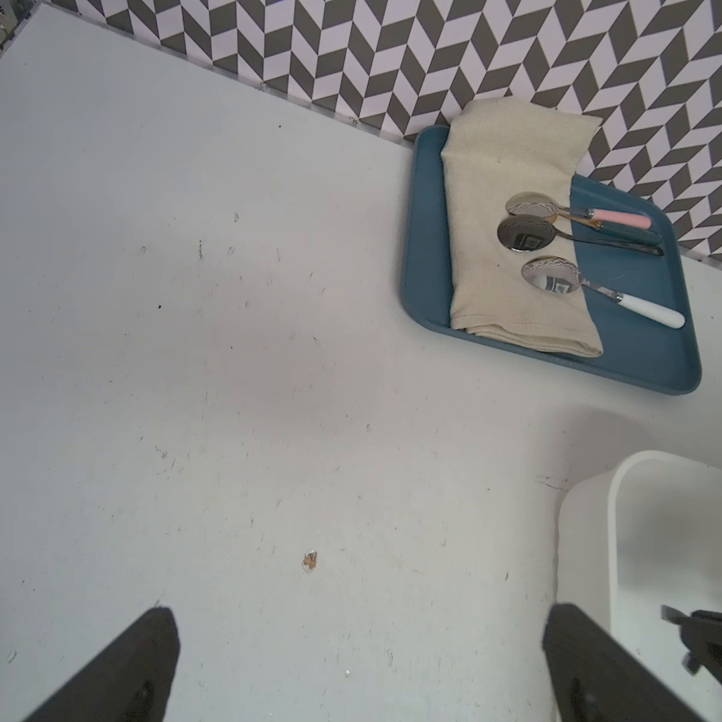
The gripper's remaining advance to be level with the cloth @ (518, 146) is 39 cm.
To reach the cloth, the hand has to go right.
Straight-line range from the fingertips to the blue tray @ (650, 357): 45 cm.
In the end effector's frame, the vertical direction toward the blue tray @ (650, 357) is down.
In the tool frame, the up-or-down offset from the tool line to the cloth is 10 cm up.
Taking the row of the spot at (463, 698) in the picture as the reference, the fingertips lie above it.
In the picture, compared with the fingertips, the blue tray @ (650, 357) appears higher.
